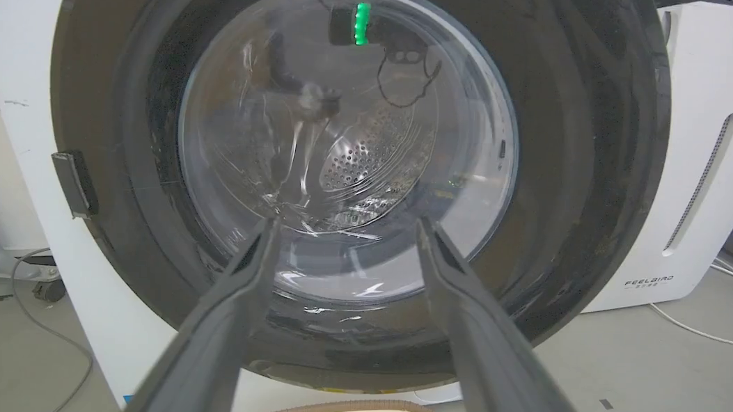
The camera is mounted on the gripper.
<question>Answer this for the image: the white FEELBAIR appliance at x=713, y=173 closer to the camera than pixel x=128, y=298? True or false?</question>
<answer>False</answer>
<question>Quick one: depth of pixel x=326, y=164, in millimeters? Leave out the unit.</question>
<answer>391</answer>
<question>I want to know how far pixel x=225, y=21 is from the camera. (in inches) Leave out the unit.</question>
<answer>11.6</answer>
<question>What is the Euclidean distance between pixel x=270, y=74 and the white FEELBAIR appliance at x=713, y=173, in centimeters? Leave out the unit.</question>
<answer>87.8</answer>
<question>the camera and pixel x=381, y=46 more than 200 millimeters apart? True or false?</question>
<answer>True</answer>
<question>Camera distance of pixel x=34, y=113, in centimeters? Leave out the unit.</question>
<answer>28.0</answer>
